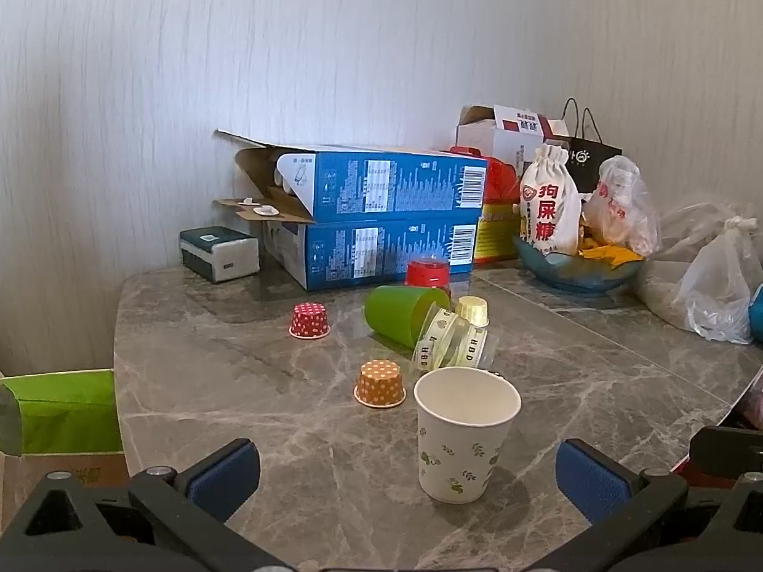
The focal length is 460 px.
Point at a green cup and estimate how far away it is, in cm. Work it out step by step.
Location: (394, 308)
Opposite edges: (404, 345), (409, 286)
Apparent size = sqrt((409 - 404)^2 + (345 - 286)^2) = 59 px
Physical size: about 6.7 cm
Depth = focal length * physical size / apparent size = 460 * 6.7 / 59 = 52.2 cm
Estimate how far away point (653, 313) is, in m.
0.712
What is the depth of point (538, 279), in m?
0.825
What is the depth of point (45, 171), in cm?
57.1
